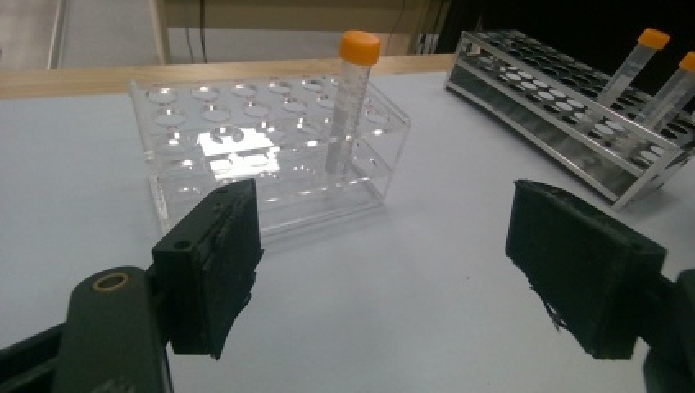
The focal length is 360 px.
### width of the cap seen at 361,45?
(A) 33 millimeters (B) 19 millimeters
(B)

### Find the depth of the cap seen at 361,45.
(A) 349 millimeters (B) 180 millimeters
(B)

